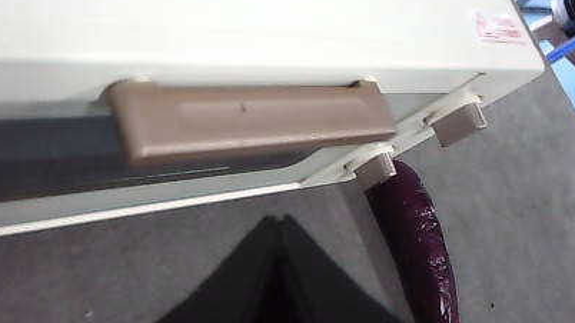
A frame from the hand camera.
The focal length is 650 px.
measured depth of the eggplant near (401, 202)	51 cm.
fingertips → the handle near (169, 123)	9 cm.
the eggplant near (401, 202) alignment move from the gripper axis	Right by 10 cm, down by 18 cm.
